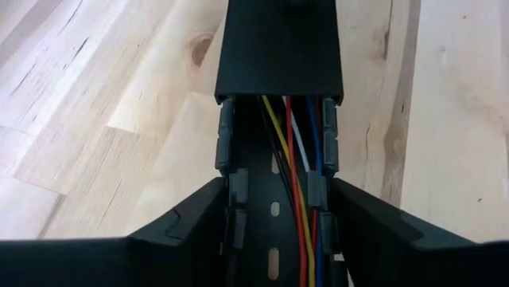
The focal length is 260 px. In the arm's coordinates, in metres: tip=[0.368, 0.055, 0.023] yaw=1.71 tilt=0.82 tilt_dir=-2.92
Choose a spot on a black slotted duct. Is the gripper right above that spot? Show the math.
Black slotted duct: at (259, 209)
Going straight down, the gripper lands at: (280, 190)
Error right in the image ≈ -0.008 m
Error up in the image ≈ -0.009 m
Image right, in the arm's axes = (cos(yaw), sin(yaw)) = (cos(1.71), sin(1.71)) = (-0.139, 0.990)
Image up, in the arm's axes = (-sin(yaw), cos(yaw)) = (-0.990, -0.139)
Move = error right * image right + error up * image up = -0.008 * (-0.139, 0.990) + (-0.009) * (-0.990, -0.139) = (0.010, -0.007) m
Target = tip + move = (0.368, 0.055) + (0.010, -0.007) = (0.378, 0.048) m
Distance to move = sqrt(0.010^2 + (-0.007)^2) = 0.012 m
Lined up (within 0.02 m)? 0.012 < 0.02, so yes
